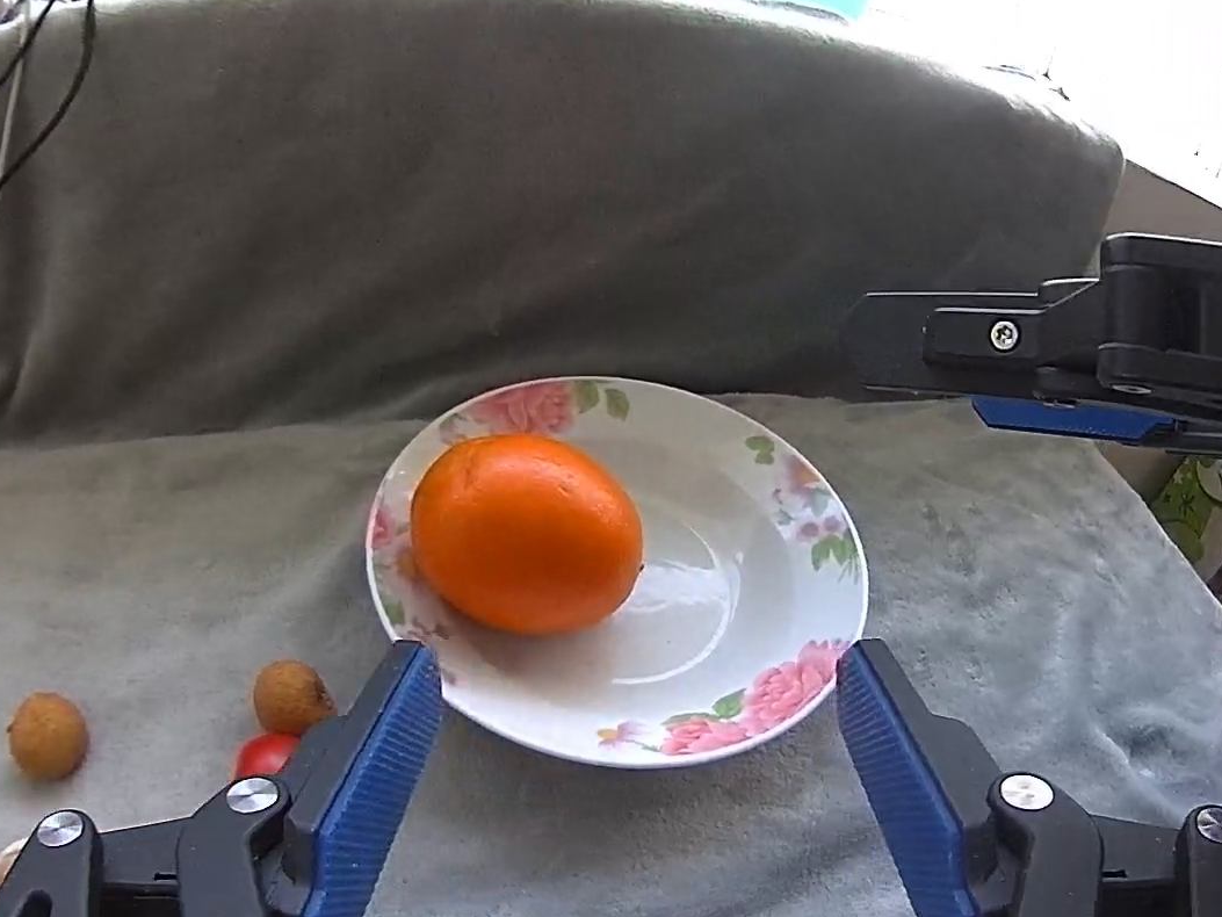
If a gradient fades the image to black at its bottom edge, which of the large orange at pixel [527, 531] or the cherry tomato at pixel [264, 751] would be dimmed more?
the cherry tomato

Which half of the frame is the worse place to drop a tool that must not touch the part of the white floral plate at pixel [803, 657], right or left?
right

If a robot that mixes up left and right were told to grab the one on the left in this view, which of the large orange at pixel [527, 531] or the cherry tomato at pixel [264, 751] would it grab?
the large orange

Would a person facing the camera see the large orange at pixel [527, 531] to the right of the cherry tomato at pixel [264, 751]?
no

